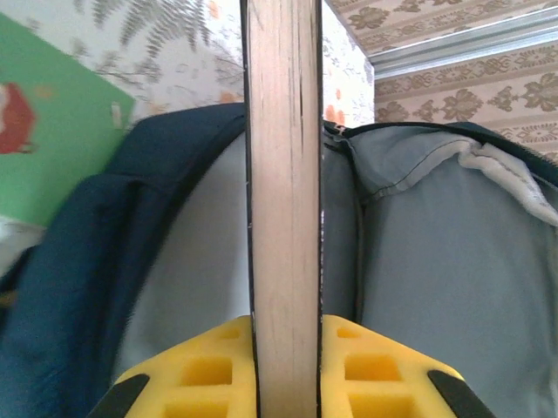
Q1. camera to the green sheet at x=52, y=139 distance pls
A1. The depth is 17.2 cm.

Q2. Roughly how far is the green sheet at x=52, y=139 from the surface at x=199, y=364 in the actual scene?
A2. Looks like 15.8 cm.

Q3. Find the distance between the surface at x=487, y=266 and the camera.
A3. I'd estimate 20.4 cm.

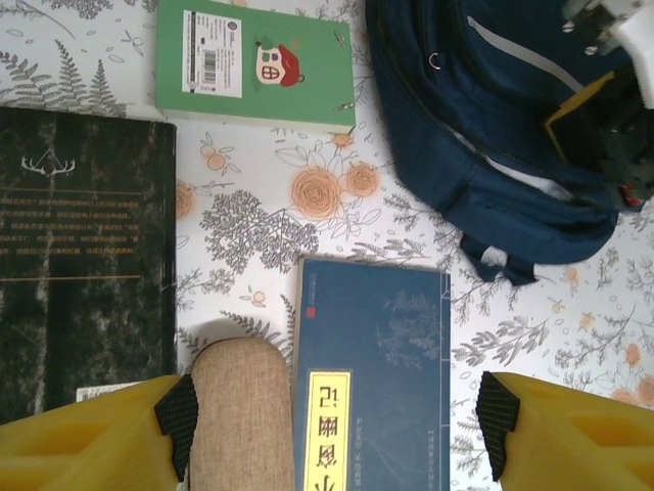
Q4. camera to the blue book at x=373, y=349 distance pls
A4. The depth is 29.4 cm.

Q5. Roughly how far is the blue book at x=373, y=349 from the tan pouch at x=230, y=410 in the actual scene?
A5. Looks like 11.0 cm.

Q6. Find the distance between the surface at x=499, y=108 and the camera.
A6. I'd estimate 33.5 cm.

